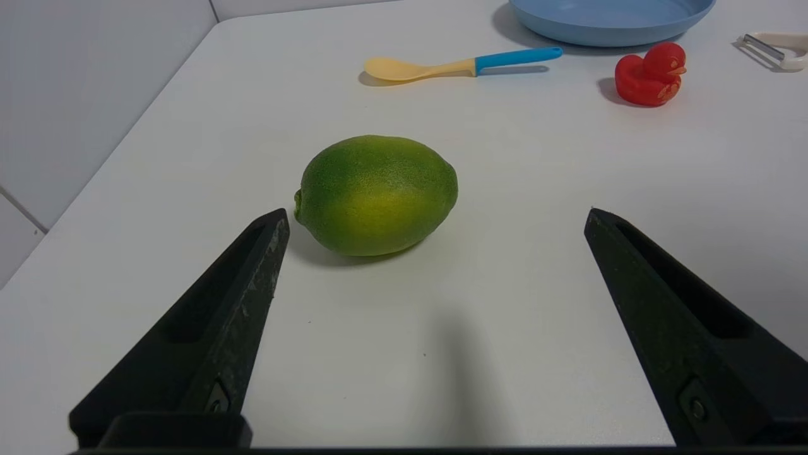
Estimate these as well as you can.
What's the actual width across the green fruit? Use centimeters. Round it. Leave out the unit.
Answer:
8
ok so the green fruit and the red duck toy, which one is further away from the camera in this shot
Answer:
red duck toy
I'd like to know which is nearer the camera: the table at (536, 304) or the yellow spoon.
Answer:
table
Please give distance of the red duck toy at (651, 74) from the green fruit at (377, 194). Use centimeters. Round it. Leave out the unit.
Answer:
25
